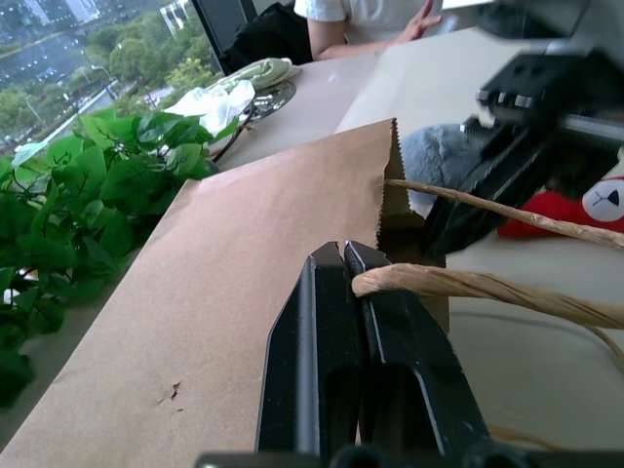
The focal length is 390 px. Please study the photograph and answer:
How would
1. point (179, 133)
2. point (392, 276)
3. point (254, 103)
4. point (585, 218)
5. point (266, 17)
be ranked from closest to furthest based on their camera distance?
point (392, 276)
point (585, 218)
point (179, 133)
point (254, 103)
point (266, 17)

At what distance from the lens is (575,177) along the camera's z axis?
16.4cm

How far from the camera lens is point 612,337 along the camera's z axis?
0.200 m

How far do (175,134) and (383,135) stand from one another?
37.3 cm

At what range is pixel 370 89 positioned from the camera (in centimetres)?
56.5

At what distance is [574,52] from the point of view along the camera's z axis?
152 millimetres

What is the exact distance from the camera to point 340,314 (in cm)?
6.6

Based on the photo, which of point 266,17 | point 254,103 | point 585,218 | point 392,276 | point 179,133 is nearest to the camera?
point 392,276

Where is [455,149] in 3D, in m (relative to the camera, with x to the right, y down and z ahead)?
(0.096, -0.061, 0.254)

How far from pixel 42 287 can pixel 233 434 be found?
0.334 meters

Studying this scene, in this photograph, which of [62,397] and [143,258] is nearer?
[62,397]

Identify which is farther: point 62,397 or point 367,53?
point 367,53

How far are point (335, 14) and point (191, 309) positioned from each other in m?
0.868

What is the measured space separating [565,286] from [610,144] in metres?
0.113

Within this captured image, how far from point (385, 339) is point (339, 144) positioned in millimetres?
157

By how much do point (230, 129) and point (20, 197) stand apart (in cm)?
24.8

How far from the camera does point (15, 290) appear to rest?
354 millimetres

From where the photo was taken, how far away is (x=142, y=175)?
427 millimetres

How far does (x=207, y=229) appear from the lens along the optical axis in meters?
0.208

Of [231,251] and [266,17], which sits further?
[266,17]

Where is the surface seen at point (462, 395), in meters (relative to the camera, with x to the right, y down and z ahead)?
(0.024, 0.024, 0.060)

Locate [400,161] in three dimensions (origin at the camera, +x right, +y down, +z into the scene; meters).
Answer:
(0.041, -0.037, 0.177)

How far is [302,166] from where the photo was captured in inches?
7.94
